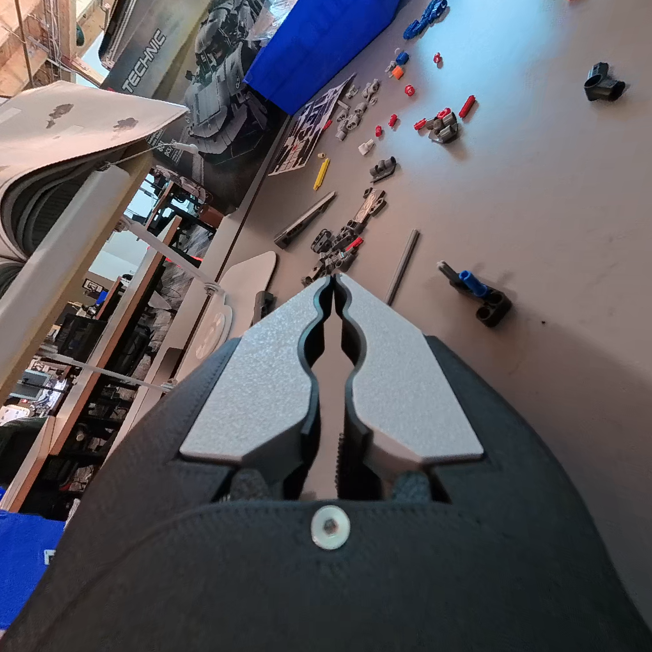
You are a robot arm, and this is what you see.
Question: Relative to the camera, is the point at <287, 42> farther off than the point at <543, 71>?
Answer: yes

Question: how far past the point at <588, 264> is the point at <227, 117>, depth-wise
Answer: 17.9 inches

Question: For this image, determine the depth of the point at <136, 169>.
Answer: 12.2 inches

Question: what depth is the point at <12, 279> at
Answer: 10.0 inches

